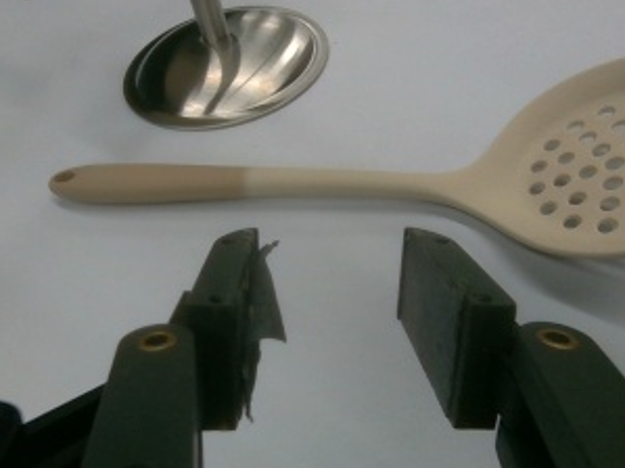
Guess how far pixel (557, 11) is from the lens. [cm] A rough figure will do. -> 31 cm.
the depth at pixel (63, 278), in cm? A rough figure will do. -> 23 cm.
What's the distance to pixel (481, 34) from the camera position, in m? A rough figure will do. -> 0.31 m.
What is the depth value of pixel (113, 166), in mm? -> 248 mm.
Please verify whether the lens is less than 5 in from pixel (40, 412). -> No.
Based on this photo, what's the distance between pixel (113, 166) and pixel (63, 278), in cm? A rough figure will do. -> 7 cm.
